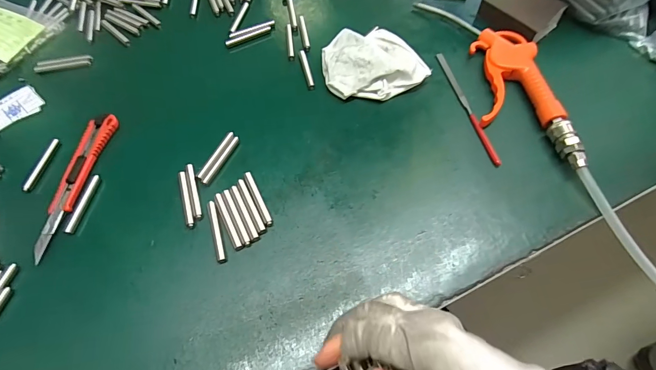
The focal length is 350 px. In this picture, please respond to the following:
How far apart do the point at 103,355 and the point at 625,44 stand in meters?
0.631

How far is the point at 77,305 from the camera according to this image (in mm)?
295

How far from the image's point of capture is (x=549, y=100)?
0.349 meters

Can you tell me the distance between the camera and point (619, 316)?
1004mm

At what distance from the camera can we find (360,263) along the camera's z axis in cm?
29.7

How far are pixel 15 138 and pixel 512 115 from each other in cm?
52.6

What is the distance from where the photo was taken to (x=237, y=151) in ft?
1.181

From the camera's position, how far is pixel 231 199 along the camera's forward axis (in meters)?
0.327

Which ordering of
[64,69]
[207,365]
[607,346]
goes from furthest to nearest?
1. [607,346]
2. [64,69]
3. [207,365]

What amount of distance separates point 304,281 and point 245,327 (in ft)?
0.188

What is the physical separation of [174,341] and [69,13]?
1.491 ft

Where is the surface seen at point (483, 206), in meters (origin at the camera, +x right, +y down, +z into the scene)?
(0.144, 0.020, 0.319)

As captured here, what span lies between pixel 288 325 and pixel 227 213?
112mm

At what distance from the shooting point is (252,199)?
1.068 feet

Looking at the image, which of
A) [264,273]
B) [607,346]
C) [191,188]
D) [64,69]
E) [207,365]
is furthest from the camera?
[607,346]

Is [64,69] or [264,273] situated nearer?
[264,273]

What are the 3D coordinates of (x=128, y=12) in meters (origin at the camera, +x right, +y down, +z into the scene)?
(-0.259, -0.224, 0.470)

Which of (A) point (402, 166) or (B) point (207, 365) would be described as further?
(A) point (402, 166)

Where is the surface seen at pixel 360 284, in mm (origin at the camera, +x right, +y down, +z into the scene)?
(28, 82, 289)

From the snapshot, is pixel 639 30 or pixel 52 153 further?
pixel 639 30

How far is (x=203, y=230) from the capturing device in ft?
1.047

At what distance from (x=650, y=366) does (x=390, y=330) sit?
40.92 inches

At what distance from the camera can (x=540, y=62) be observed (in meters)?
0.433
